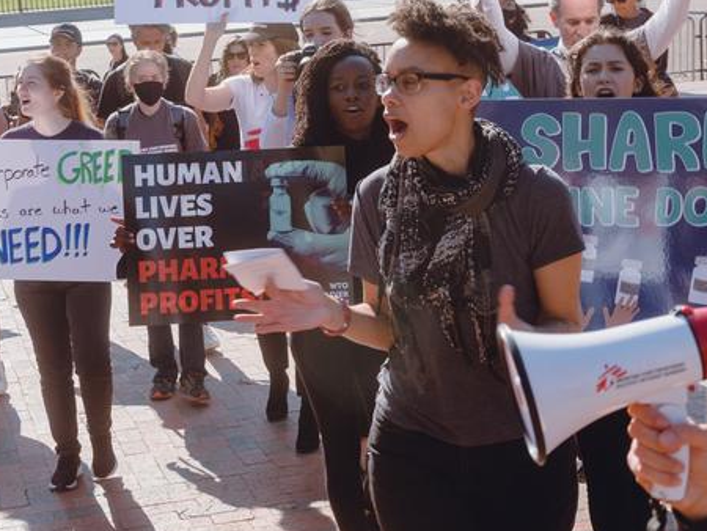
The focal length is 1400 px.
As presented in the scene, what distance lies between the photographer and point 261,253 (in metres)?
3.20

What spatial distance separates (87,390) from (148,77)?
1752 mm

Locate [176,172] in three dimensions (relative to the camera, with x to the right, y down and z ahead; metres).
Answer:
(-0.80, -0.42, 6.27)

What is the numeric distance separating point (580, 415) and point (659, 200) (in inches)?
156

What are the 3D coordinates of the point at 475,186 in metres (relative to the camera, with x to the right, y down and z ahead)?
(0.29, -0.19, 3.31)

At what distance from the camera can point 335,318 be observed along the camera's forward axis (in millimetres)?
3324

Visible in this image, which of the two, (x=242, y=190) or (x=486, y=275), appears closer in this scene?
(x=486, y=275)

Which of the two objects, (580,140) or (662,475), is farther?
(580,140)

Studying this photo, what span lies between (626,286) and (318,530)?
5.27 ft

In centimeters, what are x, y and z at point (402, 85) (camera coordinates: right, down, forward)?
(12, -44, 337)

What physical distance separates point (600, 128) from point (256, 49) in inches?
102

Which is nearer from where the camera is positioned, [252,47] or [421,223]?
[421,223]

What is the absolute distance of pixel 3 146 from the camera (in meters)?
6.71

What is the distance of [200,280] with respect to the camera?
21.2 ft

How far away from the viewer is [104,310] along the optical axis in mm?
6359

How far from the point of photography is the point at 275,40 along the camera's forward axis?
308 inches

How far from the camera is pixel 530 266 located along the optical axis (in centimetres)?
334

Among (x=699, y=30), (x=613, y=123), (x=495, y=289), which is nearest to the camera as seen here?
(x=495, y=289)

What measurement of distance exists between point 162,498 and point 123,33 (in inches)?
995

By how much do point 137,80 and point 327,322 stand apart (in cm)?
413

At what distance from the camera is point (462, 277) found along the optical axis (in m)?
3.30

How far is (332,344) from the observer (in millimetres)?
4744

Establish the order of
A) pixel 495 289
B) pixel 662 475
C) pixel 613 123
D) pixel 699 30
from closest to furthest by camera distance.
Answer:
1. pixel 662 475
2. pixel 495 289
3. pixel 613 123
4. pixel 699 30
